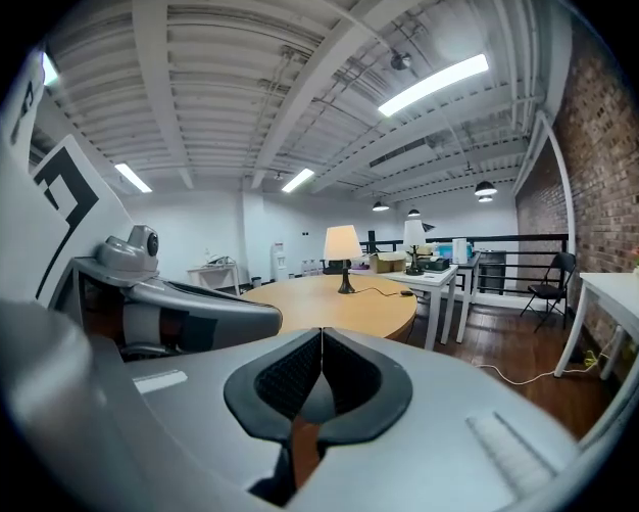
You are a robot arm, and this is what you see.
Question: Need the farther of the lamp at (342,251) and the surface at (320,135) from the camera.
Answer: The surface at (320,135) is deeper.

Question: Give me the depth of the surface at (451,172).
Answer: Looks like 336.5 centimetres.

